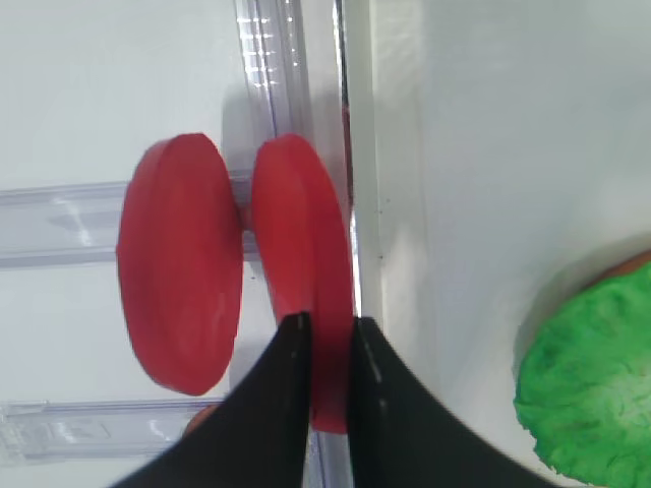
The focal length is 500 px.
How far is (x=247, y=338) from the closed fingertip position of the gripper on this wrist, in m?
0.12

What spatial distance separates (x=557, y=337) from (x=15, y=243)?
226 millimetres

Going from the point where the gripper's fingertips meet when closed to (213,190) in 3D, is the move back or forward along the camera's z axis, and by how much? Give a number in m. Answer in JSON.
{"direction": "forward", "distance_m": 0.045}

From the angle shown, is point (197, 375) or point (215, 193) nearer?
point (197, 375)

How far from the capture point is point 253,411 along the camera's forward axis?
0.08 meters

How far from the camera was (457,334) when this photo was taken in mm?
221

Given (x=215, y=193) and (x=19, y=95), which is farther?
(x=19, y=95)

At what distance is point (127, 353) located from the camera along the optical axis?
23.8cm

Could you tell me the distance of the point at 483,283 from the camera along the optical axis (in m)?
0.21

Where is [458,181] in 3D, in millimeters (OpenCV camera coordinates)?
(50, -15, 190)

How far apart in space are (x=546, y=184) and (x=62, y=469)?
28.3 centimetres

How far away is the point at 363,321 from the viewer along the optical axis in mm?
113

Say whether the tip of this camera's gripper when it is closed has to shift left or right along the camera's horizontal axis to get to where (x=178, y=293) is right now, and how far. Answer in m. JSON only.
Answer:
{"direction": "left", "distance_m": 0.041}

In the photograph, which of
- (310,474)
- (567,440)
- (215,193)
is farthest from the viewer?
(310,474)

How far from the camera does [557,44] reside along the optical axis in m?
0.17

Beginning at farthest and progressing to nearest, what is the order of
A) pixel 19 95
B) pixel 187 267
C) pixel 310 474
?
pixel 310 474, pixel 19 95, pixel 187 267

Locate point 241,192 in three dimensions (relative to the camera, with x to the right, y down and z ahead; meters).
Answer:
(-0.033, -0.012, 0.195)

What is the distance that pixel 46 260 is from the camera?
219 mm

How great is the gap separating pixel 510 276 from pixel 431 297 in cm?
3.3

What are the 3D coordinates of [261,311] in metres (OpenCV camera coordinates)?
(-0.029, 0.040, 0.225)

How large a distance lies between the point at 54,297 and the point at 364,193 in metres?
0.15

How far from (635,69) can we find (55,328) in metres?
0.26

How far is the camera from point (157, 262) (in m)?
0.12

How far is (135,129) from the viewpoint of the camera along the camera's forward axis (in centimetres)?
19.1

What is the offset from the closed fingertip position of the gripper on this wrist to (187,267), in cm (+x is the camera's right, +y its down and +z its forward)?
(-4.0, -1.5, 1.9)

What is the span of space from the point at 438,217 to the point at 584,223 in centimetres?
5.5

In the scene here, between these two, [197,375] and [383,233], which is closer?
[197,375]
